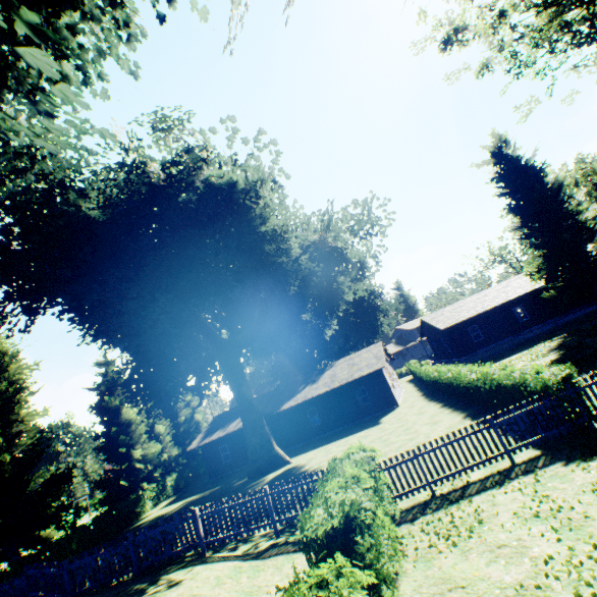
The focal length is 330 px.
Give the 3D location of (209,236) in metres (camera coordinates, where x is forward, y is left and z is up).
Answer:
(23.52, 6.39, 4.44)

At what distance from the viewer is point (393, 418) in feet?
78.7

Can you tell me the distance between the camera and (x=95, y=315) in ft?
87.2

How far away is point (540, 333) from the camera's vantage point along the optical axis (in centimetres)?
3468

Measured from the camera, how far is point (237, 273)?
22499 millimetres

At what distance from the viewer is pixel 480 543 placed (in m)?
6.86

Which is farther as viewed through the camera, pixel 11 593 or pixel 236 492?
pixel 236 492

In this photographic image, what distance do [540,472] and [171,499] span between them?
109 feet

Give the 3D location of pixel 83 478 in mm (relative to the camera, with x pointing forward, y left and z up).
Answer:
(81636, 52696, -44028)

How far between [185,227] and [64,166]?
22.0 feet

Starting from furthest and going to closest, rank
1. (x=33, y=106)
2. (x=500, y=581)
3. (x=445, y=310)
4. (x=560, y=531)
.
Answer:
1. (x=445, y=310)
2. (x=560, y=531)
3. (x=500, y=581)
4. (x=33, y=106)

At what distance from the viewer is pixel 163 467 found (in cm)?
3514

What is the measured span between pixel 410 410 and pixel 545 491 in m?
17.4

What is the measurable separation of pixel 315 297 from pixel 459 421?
15.5m

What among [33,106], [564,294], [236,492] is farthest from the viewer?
[564,294]

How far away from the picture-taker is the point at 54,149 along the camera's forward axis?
21.3 ft

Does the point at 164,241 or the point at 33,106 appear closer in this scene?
the point at 33,106

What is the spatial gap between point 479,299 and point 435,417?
907 inches

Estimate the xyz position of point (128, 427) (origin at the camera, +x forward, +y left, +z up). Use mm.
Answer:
(34953, 17846, -13578)

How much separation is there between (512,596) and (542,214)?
113 feet

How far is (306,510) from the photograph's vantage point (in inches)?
265

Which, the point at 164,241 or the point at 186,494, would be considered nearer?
the point at 164,241

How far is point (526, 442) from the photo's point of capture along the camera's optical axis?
966 cm
